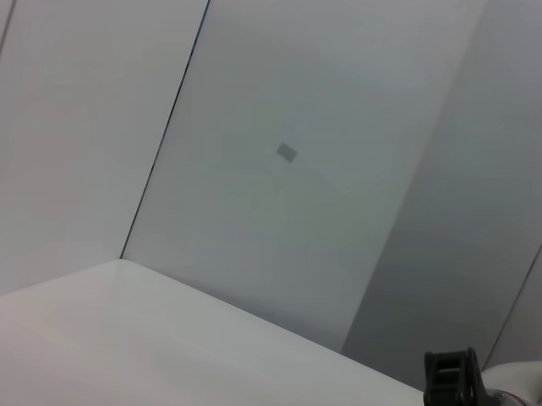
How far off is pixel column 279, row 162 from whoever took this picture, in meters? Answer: 0.871 meters
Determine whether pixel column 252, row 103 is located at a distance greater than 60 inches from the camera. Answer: no
